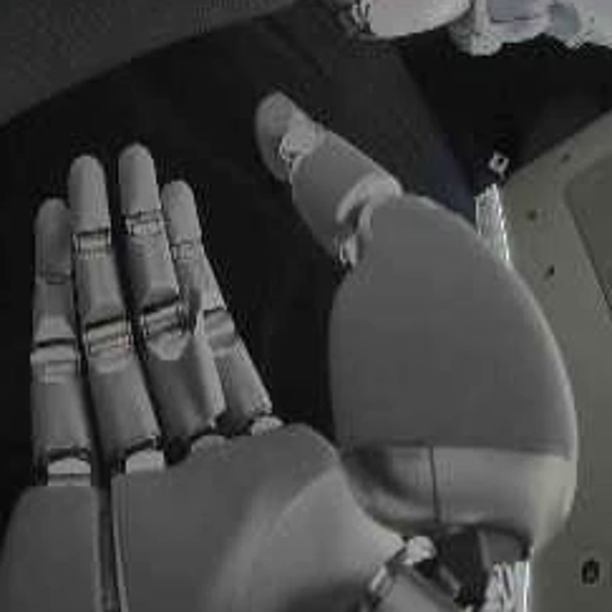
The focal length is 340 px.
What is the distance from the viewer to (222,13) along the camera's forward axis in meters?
0.406

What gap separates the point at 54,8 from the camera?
0.500ft

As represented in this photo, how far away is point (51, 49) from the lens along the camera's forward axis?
0.593 ft

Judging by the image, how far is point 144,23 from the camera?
0.267 m

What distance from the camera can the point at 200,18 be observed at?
1.181 ft

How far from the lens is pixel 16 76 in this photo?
6.60 inches

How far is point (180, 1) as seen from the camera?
287mm

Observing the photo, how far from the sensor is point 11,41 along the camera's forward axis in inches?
5.49
